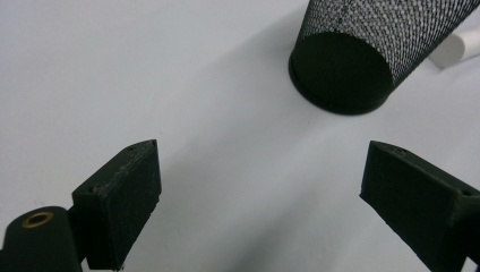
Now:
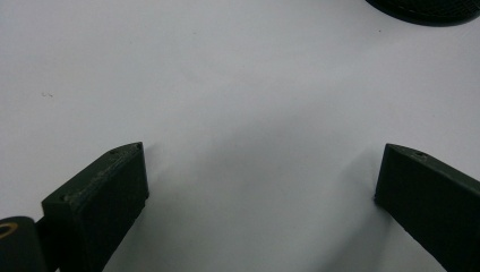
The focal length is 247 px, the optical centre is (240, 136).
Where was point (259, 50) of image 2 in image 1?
[214, 145]
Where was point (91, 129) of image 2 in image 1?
hidden
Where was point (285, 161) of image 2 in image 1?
[235, 244]
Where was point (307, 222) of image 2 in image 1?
out of view
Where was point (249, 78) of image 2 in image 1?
[207, 172]
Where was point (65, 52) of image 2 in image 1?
[50, 155]
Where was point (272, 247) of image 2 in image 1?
out of view
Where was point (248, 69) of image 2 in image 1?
[206, 164]
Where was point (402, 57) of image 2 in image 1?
[324, 144]
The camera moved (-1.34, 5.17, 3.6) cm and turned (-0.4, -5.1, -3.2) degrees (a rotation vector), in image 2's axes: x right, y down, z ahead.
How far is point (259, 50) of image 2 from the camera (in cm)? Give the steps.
In image 1: (214, 145)
Lens distortion: small
With the camera's turn undone = (214, 145) rotated by (0.4, 5.1, 3.2) degrees = (236, 142)
Parallax in y = 142 - 50 = 92 px
Pixels from centre = 142 - 136 = 6 px
Depth = (focal length * move down - pixels from centre * move ahead) / parallax = (247 * 5.17 - 6 * 3.6) / 92 = (1276.99 - 21.6) / 92 = 1255.39 / 92 = 13.6 cm
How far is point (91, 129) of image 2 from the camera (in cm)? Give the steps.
In image 1: hidden, so can't triangulate
Estimated depth: about 11.6 cm
